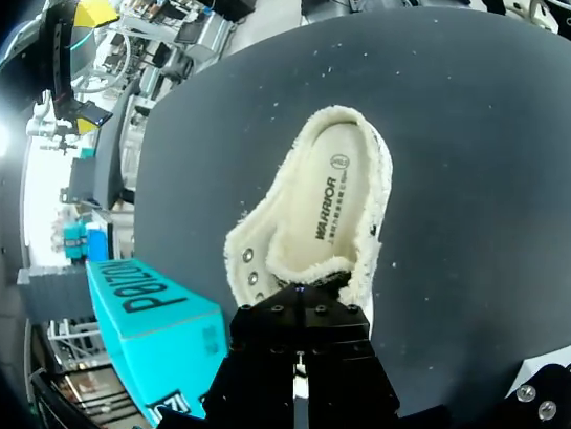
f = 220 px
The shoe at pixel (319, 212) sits 16.1 cm from the camera.
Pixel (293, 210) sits 16.2 cm from the camera.
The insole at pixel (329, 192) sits 16.5 cm from the camera.
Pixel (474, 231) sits 13.1 cm from the camera.
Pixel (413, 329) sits 15.4 cm from the camera.
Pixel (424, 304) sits 15.1 cm from the camera.
